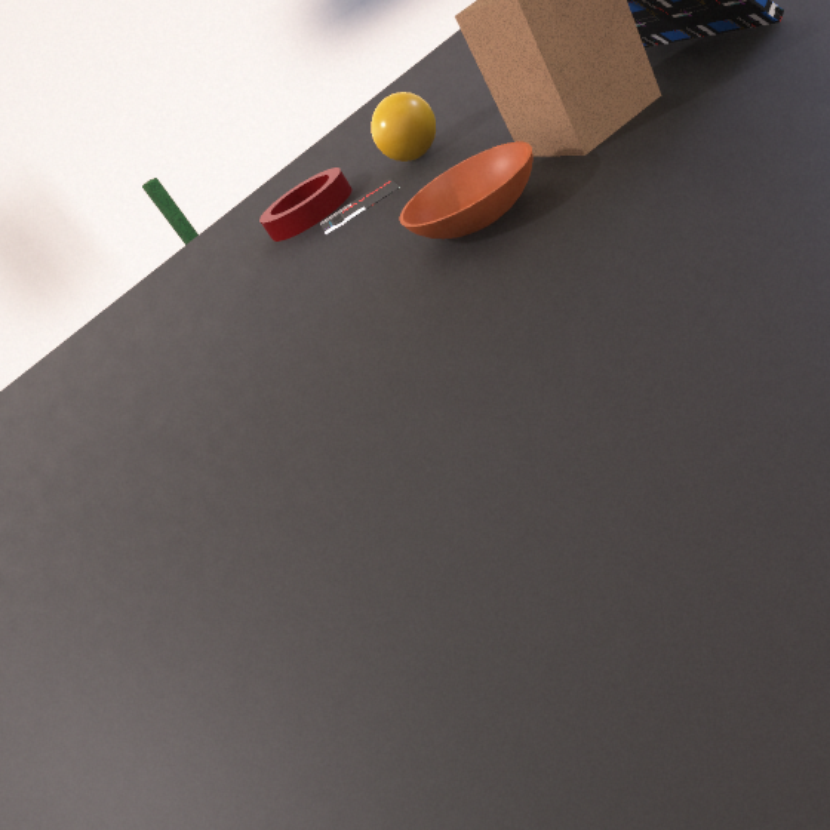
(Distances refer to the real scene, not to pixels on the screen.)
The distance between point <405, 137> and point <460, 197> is 197 mm.
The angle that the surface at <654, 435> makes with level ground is 0 deg.
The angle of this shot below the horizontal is 29 deg.
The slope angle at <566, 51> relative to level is 90 deg.
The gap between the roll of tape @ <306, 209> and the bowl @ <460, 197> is 228 mm.
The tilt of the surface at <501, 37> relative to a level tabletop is 90 deg.
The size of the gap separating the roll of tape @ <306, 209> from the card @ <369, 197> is 7 mm.
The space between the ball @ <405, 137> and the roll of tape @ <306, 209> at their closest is 52 mm.
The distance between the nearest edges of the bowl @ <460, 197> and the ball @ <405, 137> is 179 mm.
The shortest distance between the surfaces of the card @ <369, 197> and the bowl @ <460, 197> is 151 mm.
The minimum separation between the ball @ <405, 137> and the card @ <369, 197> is 19 mm.
